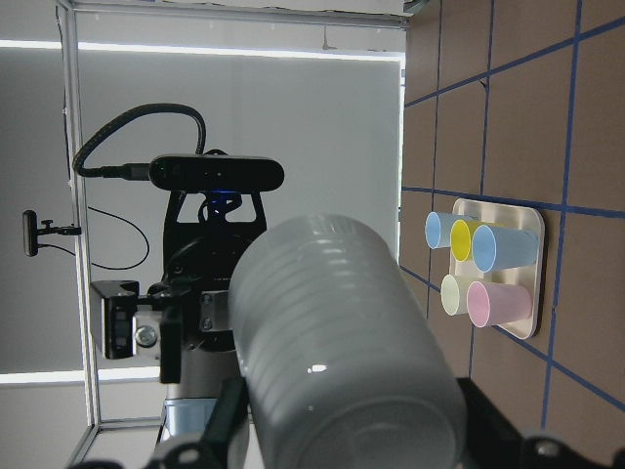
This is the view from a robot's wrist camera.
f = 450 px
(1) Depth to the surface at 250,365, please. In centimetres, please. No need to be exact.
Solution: Approximately 14 cm.
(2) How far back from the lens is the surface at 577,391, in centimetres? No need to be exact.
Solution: The camera is 64 cm from the surface at 577,391.
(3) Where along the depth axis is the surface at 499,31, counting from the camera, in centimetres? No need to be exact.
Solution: I'd estimate 82 cm.
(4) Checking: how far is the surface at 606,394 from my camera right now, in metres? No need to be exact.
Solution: I'd estimate 0.59 m.
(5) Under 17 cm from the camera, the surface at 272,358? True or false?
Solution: true
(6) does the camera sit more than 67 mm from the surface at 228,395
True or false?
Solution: true
